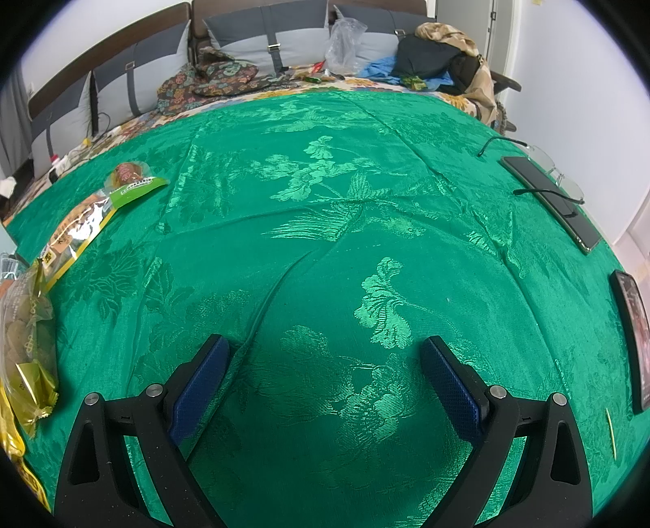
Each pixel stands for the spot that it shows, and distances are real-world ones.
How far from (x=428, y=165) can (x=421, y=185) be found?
0.144ft

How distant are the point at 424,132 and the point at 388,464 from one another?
338 millimetres

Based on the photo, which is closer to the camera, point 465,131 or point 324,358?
point 324,358

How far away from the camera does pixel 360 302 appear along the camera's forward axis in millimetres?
128

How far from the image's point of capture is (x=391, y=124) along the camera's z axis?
28.1cm

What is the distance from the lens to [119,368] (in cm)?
10.2

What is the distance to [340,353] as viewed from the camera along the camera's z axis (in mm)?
112

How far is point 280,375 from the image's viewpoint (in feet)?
0.35

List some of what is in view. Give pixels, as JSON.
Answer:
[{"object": "gold bag", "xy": [24, 341]}, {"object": "green-topped pack", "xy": [98, 203]}, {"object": "phone", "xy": [549, 203]}]

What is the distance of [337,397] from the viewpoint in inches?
3.93

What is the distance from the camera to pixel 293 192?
0.609 ft

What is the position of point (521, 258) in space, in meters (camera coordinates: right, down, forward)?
(0.147, -0.007, 0.143)

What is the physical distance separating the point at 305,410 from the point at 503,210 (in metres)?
0.22

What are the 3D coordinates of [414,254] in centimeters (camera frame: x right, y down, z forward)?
(5.7, -0.9, 14.7)

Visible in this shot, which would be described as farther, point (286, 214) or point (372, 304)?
point (286, 214)

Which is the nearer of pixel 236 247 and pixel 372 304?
pixel 372 304

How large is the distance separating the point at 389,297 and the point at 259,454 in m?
0.10

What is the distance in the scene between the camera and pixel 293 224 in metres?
0.16
